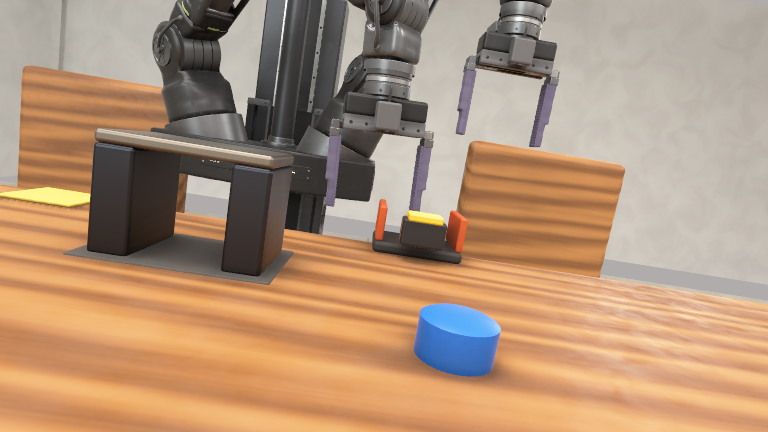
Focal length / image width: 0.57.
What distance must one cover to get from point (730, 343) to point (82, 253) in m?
0.620

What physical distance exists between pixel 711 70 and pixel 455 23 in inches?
121.98

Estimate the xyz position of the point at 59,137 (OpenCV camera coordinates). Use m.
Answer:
(-0.859, -0.208, 1.178)

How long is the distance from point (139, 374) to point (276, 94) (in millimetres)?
879

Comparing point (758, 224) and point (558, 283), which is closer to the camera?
point (558, 283)

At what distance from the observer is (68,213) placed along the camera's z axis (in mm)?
524

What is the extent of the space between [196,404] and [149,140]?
25.7cm

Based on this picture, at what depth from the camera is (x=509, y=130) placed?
5.330m

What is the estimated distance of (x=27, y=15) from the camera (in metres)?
4.492

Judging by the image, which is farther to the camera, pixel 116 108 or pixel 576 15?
pixel 576 15

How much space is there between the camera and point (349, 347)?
29.9 cm

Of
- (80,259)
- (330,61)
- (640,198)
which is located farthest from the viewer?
(640,198)

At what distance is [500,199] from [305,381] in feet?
3.456

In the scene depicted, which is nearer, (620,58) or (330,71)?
(330,71)

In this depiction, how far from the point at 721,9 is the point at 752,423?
6.621 meters

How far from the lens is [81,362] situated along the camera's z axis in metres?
0.231

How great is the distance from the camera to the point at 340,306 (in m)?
0.370

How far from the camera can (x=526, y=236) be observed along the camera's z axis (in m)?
1.244

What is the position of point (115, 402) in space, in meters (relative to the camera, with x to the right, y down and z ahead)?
(-0.123, 0.086, 0.204)

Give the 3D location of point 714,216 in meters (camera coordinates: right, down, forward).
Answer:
(4.115, 0.006, 5.539)

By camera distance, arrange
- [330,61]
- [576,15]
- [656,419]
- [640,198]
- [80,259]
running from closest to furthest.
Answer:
[656,419] < [80,259] < [330,61] < [576,15] < [640,198]

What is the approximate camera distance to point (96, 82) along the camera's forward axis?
3.805ft

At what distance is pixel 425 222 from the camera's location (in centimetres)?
55.0
